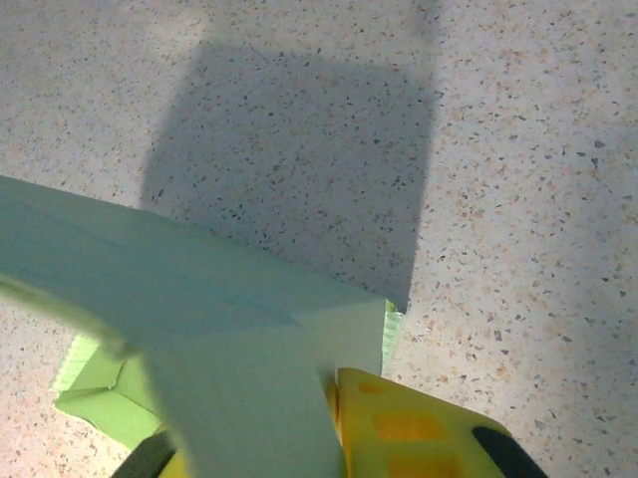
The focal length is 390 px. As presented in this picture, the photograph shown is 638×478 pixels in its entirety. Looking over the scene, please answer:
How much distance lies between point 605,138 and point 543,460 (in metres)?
0.152

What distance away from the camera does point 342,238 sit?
217mm

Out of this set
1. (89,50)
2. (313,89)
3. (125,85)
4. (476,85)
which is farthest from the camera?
(89,50)

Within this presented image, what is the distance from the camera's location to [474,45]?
22.1 centimetres

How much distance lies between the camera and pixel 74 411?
0.637 feet

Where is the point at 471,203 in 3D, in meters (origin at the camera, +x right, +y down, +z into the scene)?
(0.077, -0.020, 0.200)

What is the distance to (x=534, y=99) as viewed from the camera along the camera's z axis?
203 mm

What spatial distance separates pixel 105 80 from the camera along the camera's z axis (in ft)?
1.025

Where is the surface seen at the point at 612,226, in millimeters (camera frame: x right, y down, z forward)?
(135, -8, 178)

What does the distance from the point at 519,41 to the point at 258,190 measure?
0.560ft

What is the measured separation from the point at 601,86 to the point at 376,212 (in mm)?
129

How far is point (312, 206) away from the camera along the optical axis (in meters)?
0.227

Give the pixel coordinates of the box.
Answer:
[199, 299]

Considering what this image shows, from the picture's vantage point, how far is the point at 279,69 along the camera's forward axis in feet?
0.853

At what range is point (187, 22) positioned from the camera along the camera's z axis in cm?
29.9

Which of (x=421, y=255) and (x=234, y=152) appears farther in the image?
(x=234, y=152)

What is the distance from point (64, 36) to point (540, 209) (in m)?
0.407

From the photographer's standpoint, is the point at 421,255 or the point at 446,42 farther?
the point at 446,42
